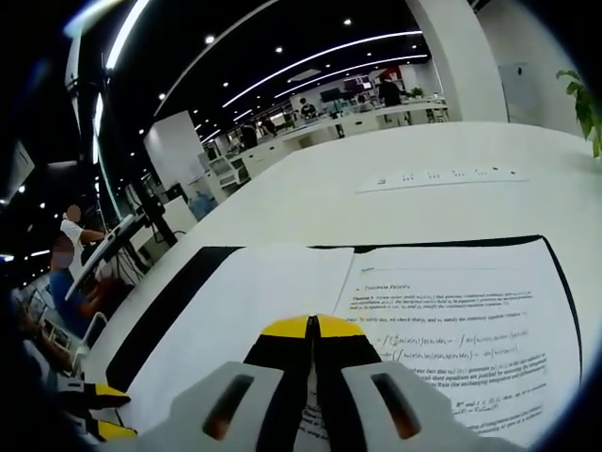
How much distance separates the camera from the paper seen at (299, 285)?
0.162 m
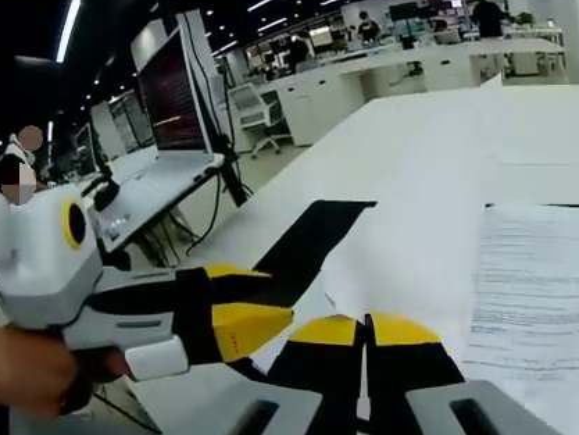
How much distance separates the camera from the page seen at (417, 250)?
0.317 m
